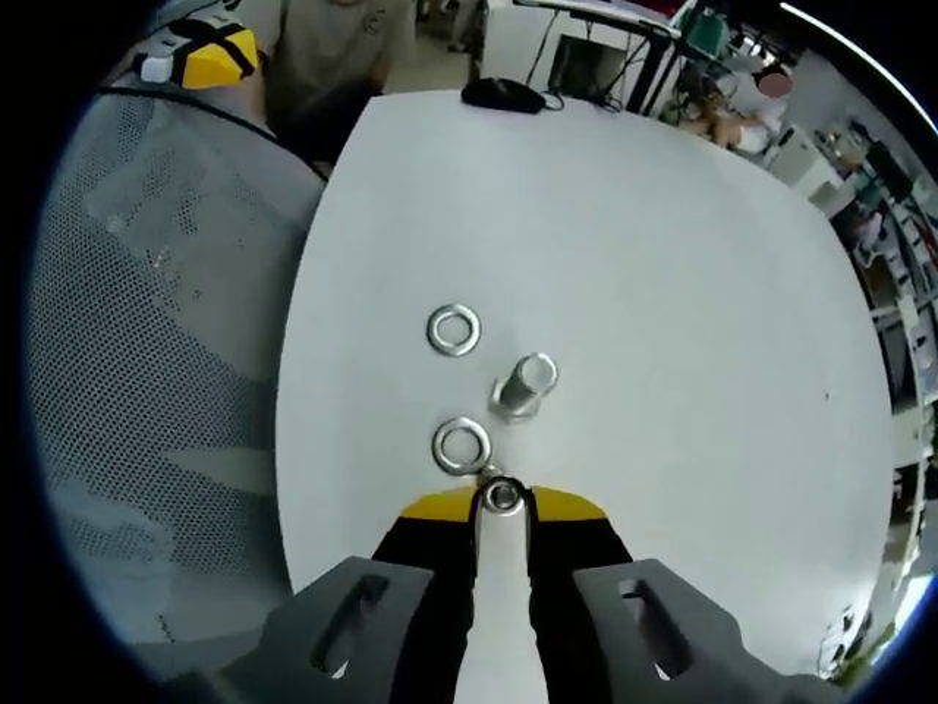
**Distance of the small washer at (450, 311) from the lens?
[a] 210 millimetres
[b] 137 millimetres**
a

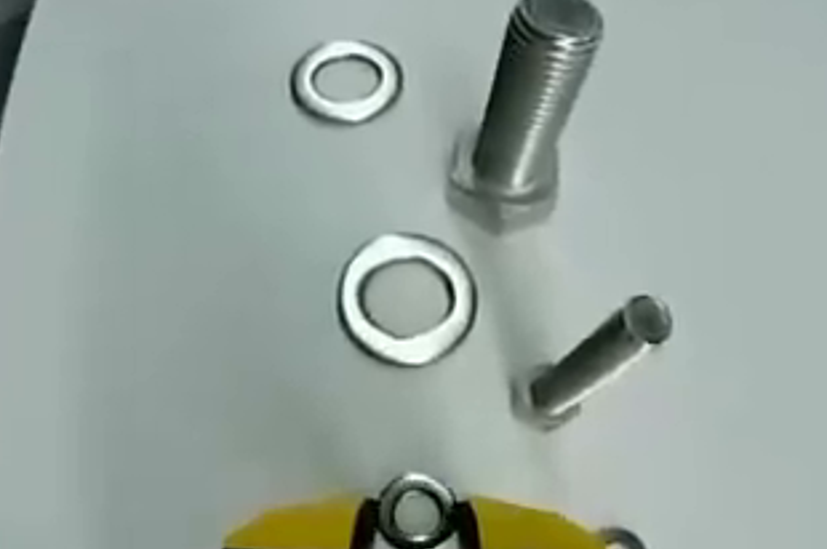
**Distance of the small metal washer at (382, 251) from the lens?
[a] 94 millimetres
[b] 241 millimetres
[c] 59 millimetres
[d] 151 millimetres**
d

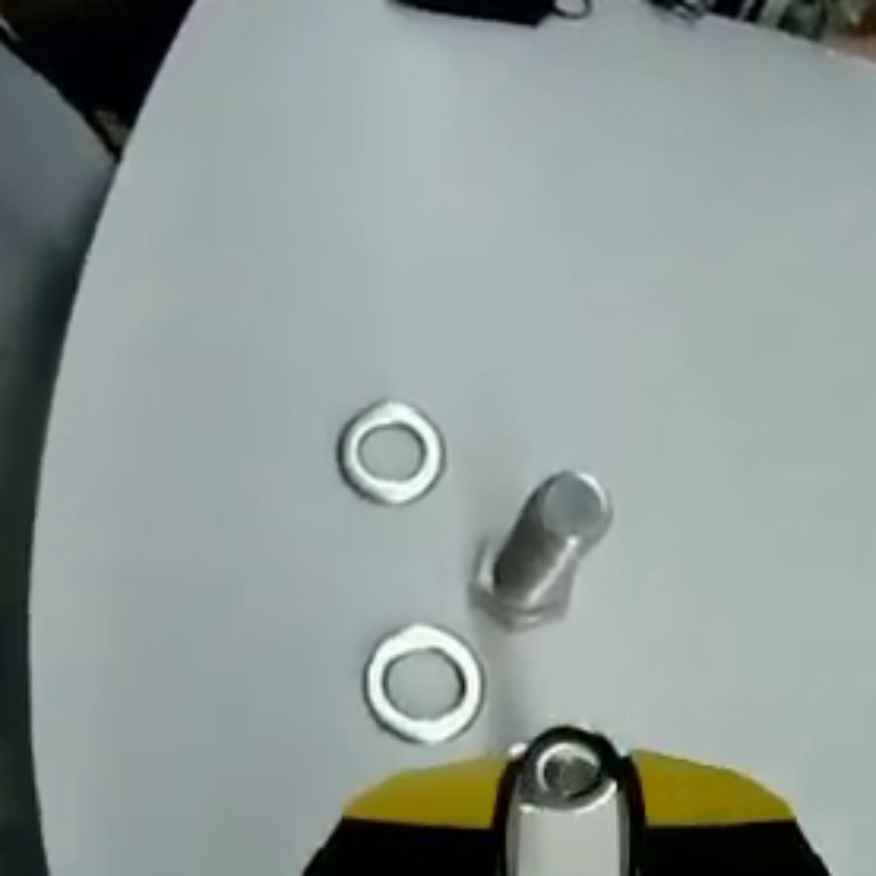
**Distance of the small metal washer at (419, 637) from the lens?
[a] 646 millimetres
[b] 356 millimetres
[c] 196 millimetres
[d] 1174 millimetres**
c

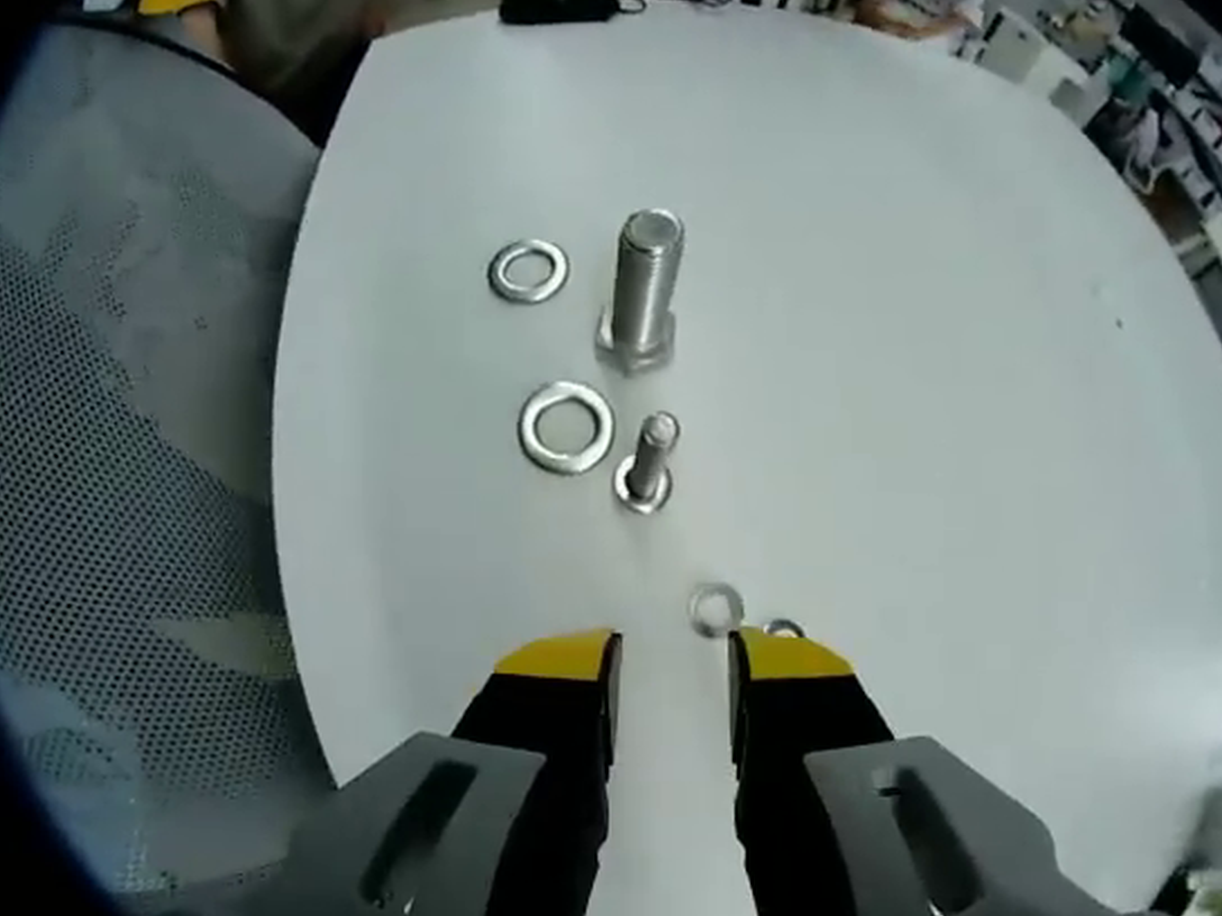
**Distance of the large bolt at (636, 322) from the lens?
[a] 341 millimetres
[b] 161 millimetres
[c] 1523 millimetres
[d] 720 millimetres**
b

